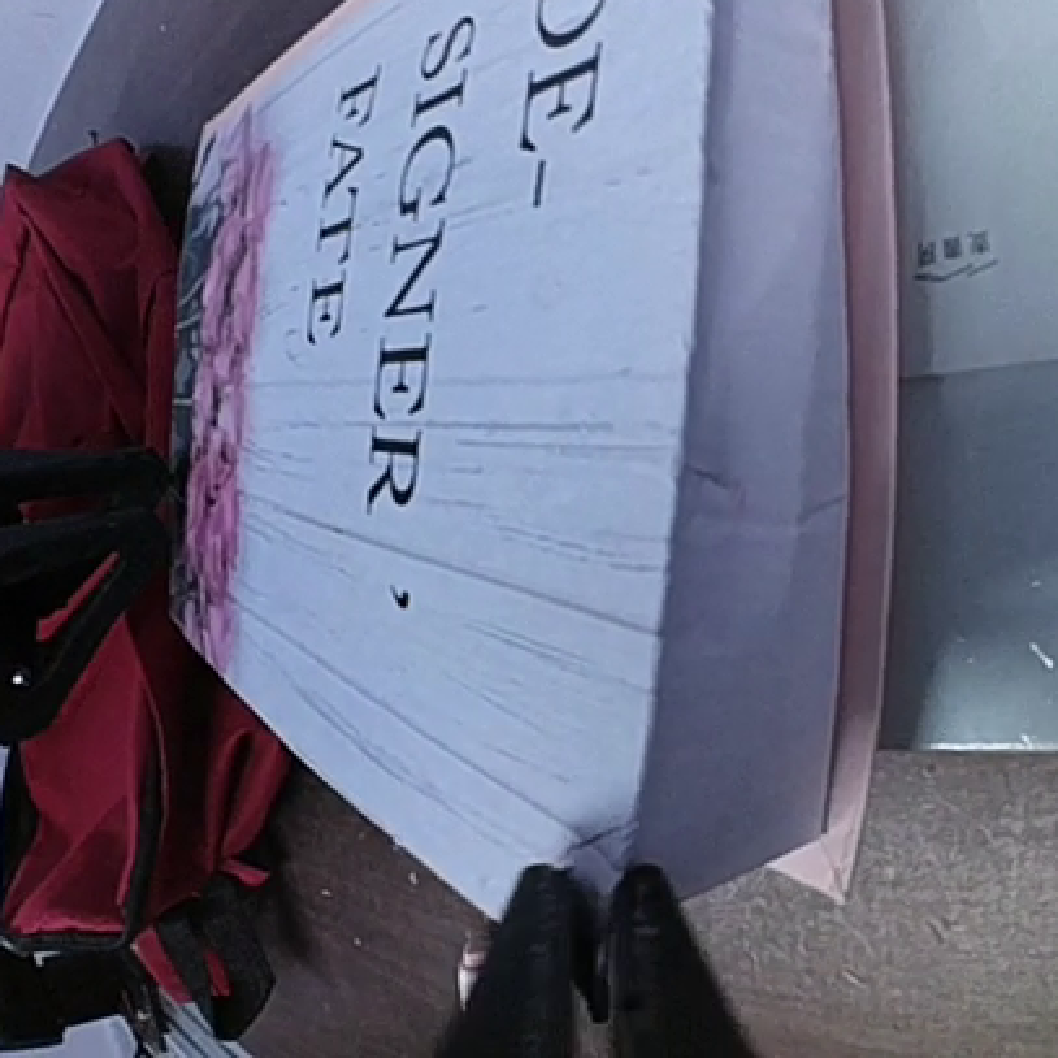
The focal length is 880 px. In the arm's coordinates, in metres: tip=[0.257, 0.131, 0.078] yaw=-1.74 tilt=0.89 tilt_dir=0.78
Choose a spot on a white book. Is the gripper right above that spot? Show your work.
White book: pixel (510, 445)
Where the gripper would land: (594, 899)
Error right in the picture: about -0.017 m
Error up in the picture: about 0.053 m
Picture right, in the arm's axes = (cos(yaw), sin(yaw)) = (cos(-1.74), sin(-1.74)) = (-0.168, -0.986)
Picture up, in the arm's axes = (-sin(yaw), cos(yaw)) = (0.986, -0.168)
Move = error right * picture right + error up * picture up = -0.017 * (-0.168, -0.986) + 0.053 * (0.986, -0.168) = (0.055, 0.008) m
New position = tip + move = (0.257, 0.131) + (0.055, 0.008) = (0.312, 0.139) m
Distance to move = sqrt(0.055^2 + 0.008^2) = 0.056 m
Lined up (within 0.02 m)? 0.056 >= 0.02, so no
